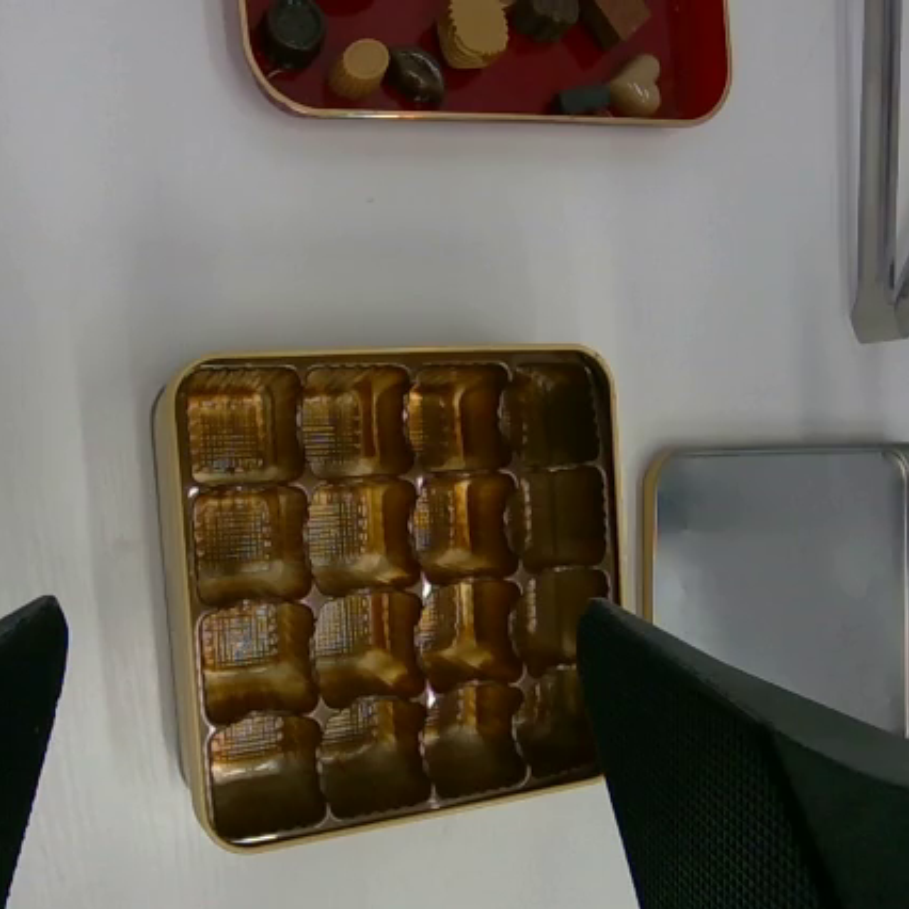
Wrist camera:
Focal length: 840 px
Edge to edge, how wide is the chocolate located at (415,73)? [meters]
around 0.024 meters
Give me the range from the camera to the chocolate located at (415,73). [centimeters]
around 35.4 centimeters
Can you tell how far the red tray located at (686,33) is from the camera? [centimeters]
around 40.5 centimeters
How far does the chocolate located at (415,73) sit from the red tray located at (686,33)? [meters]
around 0.154 meters
